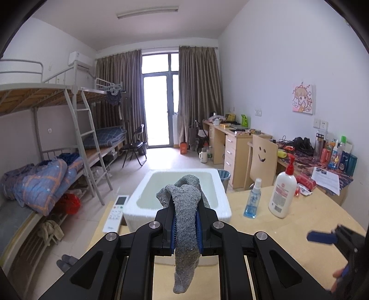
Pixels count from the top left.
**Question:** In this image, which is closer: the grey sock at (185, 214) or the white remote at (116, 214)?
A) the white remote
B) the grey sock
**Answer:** B)

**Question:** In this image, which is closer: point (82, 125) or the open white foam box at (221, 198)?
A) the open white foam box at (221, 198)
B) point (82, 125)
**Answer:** A)

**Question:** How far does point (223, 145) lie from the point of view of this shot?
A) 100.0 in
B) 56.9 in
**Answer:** A)

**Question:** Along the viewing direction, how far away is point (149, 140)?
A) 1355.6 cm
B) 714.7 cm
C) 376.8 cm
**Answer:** C)

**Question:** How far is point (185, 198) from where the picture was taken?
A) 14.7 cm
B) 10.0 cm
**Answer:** B)

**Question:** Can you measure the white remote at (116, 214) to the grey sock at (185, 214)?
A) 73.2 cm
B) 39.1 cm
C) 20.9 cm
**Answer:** B)

